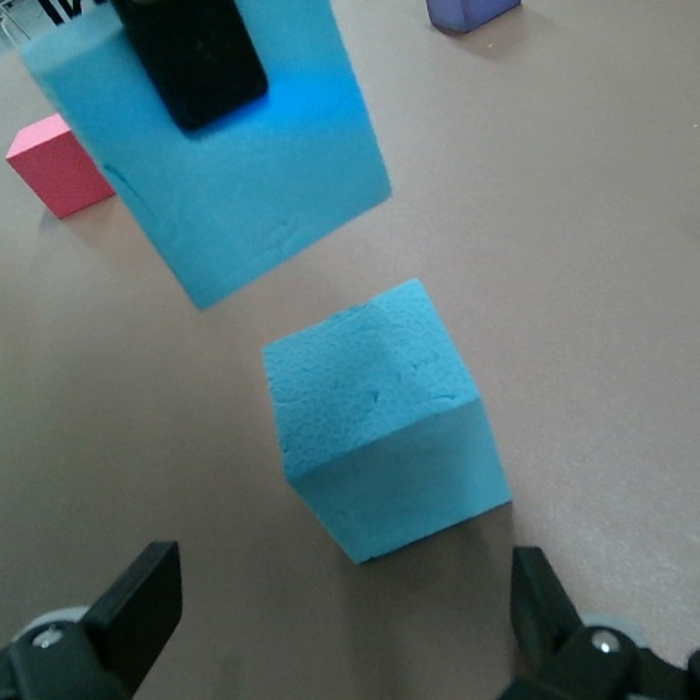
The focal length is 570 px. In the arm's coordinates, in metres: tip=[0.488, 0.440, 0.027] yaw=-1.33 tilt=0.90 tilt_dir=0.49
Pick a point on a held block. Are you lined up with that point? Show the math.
Held block: pixel (210, 146)
Spot straight below the gripper: (389, 598)
Error right in the image ≈ 0.011 m, after correcting for the viewing angle (in raw pixels, the point is left of the landing spot)
Error up in the image ≈ 0.039 m
Image right, in the arm's axes = (cos(yaw), sin(yaw)) = (cos(-1.33), sin(-1.33)) = (0.238, -0.971)
Image up, in the arm's axes = (-sin(yaw), cos(yaw)) = (0.971, 0.238)
Move = error right · image right + error up · image up = 0.011 · (0.238, -0.971) + 0.039 · (0.971, 0.238) = (0.040, -0.001) m
Goal = tip + move = (0.488, 0.440) + (0.040, -0.001) = (0.528, 0.439) m
Distance to move = √(0.040² + (-0.001)²) = 0.040 m
Lined up (within 0.02 m)? 0.040 ≥ 0.02, so no
